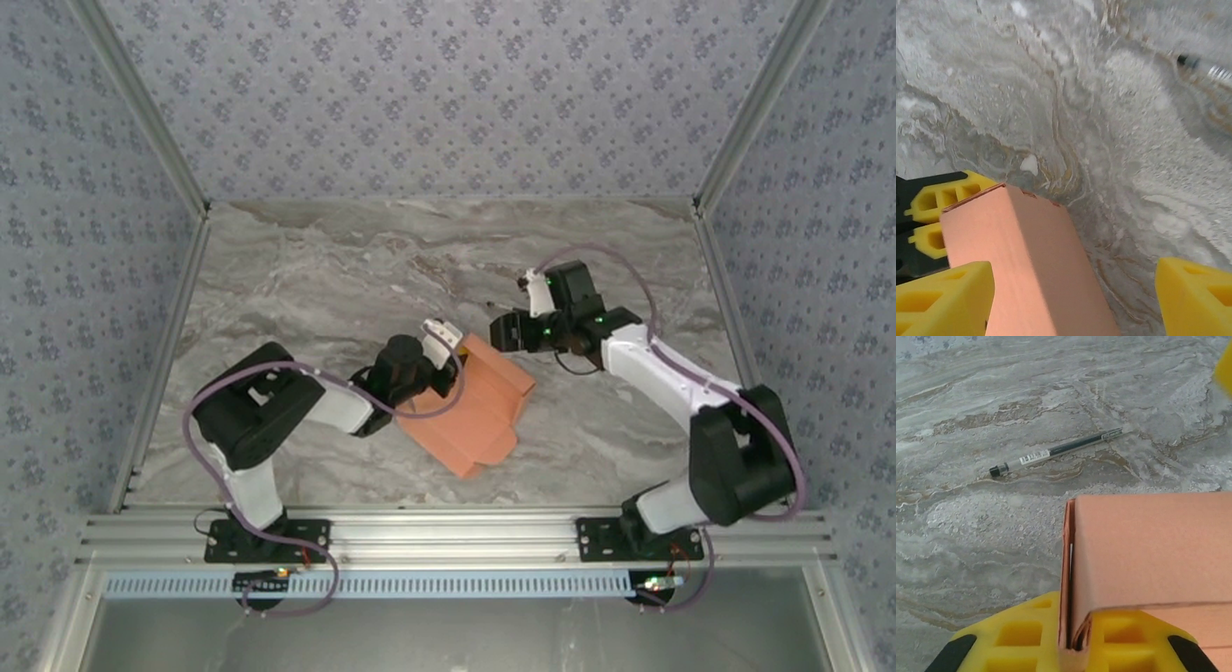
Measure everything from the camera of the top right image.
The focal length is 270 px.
[INFO] closest to lens, the box at (1020, 259) or point (1150, 231): the box at (1020, 259)
[INFO] front-most of point (1099, 80), point (995, 113): point (1099, 80)
[INFO] camera-to-point (1022, 110) distance: 27.6 cm
